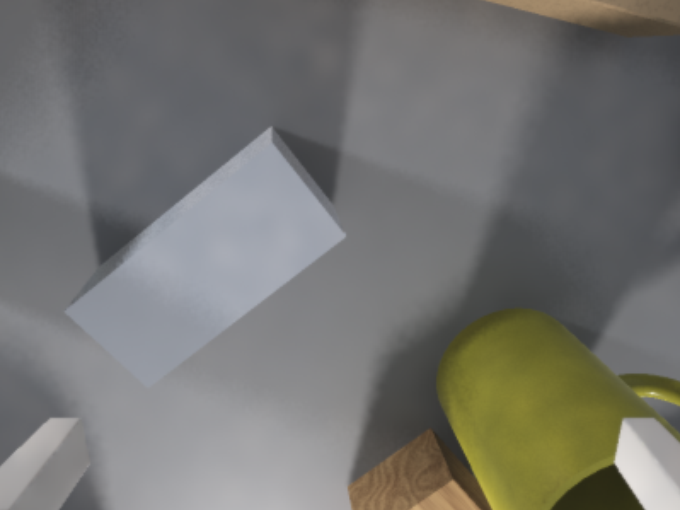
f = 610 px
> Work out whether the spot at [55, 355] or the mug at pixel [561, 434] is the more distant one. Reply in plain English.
In this photo, of the spot at [55, 355] and the mug at pixel [561, 434], the more distant one is the spot at [55, 355].
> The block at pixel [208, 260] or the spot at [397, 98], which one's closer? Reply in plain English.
For the spot at [397, 98] versus the block at pixel [208, 260], closer to the camera is the block at pixel [208, 260].
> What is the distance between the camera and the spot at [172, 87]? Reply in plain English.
From the viewpoint of this photo, the spot at [172, 87] is 22.7 cm away.
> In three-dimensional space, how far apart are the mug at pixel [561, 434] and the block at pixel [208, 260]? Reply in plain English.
The distance of the mug at pixel [561, 434] from the block at pixel [208, 260] is about 12.7 cm.
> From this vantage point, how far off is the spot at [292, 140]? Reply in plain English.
The spot at [292, 140] appears at a camera distance of 23.7 cm.
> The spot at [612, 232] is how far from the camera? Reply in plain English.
The spot at [612, 232] has a depth from the camera of 26.4 cm.
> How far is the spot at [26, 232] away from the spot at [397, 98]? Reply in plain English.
The actual distance between the spot at [26, 232] and the spot at [397, 98] is close to 15.2 cm.
